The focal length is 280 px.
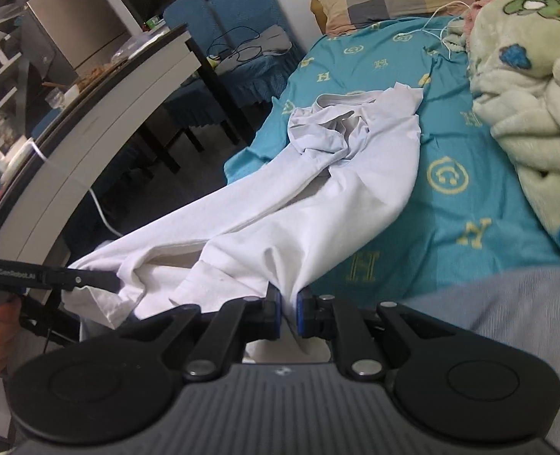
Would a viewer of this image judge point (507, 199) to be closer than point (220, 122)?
Yes

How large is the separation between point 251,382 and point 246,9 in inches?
65.53

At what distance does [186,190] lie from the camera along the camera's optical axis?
156.0cm

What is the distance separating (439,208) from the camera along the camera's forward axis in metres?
0.373

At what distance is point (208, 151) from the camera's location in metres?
1.723

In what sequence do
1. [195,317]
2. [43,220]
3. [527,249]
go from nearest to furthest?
[195,317] → [527,249] → [43,220]

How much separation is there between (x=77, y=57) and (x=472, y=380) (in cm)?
223.7

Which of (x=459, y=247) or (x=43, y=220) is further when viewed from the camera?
(x=43, y=220)

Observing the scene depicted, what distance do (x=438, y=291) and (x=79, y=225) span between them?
1903 mm

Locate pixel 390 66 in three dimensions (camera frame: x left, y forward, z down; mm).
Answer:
(-312, 672, -455)

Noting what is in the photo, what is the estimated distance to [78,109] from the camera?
1.927ft

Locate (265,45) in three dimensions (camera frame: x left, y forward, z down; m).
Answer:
(0.076, 1.208, -0.904)

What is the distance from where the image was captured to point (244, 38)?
1.329m

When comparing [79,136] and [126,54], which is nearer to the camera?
[79,136]

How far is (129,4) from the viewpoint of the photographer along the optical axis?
1373 millimetres

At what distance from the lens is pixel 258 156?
25.67 inches

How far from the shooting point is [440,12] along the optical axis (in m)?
0.714

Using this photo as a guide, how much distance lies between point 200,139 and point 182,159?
0.626 feet

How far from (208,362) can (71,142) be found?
81.7 centimetres

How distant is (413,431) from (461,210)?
408 millimetres

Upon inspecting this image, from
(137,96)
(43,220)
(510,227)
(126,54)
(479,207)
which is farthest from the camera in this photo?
(126,54)

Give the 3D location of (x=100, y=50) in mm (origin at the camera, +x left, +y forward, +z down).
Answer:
(1283, 1429, -1239)

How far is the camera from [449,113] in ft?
1.585
